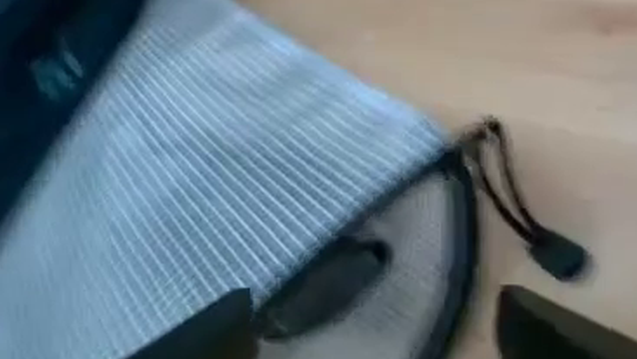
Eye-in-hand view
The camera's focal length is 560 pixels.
1. Checking: how far is point [101, 283] from my camera right now in m? Roughly is fine. Answer in a sentence.
Point [101, 283] lies at roughly 0.28 metres from the camera.
2. Checking: how far is point [316, 125] from my camera right now in m? Roughly is fine. Answer in a sentence.
Point [316, 125] lies at roughly 0.24 metres from the camera.
3. Checking: how far is point [627, 35] from my camera right now in m? Roughly is fine. Answer in a sentence.
Point [627, 35] lies at roughly 0.18 metres from the camera.
4. Checking: how far is point [158, 172] from my camera right now in m? Roughly is fine. Answer in a sentence.
Point [158, 172] lies at roughly 0.27 metres from the camera.
5. Checking: how far is point [398, 304] from my camera right now in m? Roughly is fine. Answer in a sentence.
Point [398, 304] lies at roughly 0.20 metres from the camera.
6. Checking: how far is point [457, 97] from my camera right now in m? Roughly is fine. Answer in a sentence.
Point [457, 97] lies at roughly 0.21 metres from the camera.
7. i need the depth for point [360, 155]
Measure in m. Roughly is fine. Answer in a sentence.
The photo places point [360, 155] at a depth of 0.22 metres.
